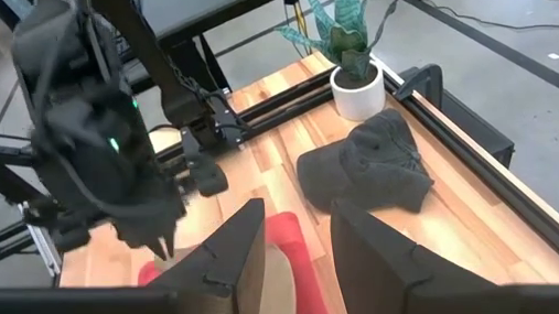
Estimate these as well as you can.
By my estimate, the spot at [156, 80] is 0.607 m from the camera.
Looking through the camera, the spot at [258, 186] is about 0.662 m away.
The z-distance from the camera to the spot at [135, 13] is 0.524 m.
The spot at [156, 80] and the spot at [376, 190] are 0.406 m apart.
The 3D distance between the spot at [493, 148] and the spot at [426, 34] comes to 1.510 m.
Of the spot at [493, 148] and the spot at [426, 34], the one sitting further away is the spot at [426, 34].
